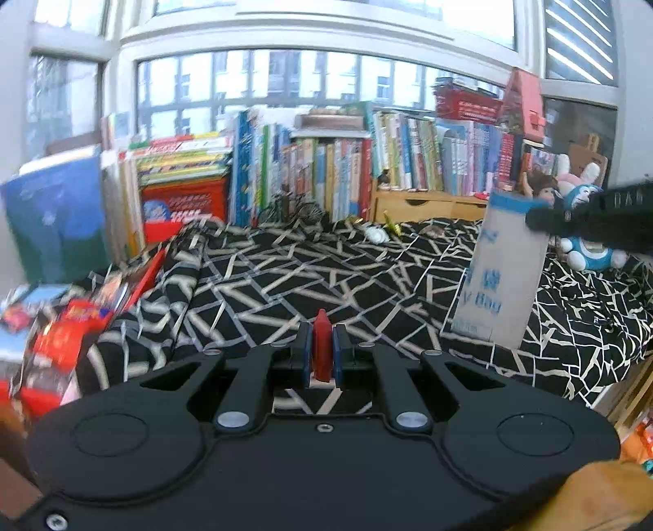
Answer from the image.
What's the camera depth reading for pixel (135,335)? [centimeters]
30.3 cm
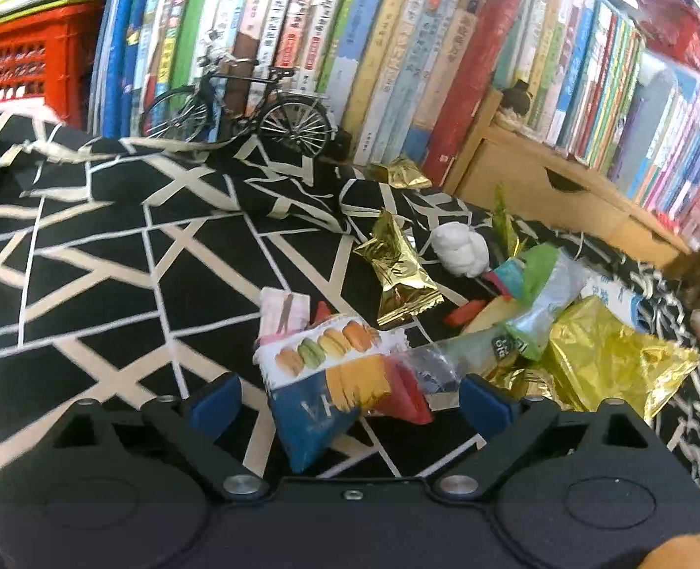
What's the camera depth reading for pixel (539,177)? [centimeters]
34.7 cm
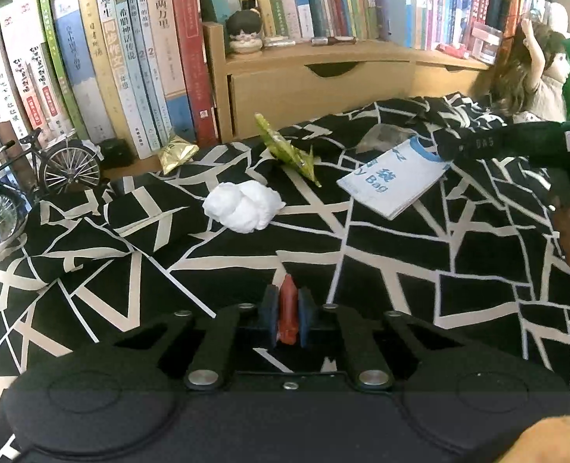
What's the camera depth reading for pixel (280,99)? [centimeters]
27.3 cm
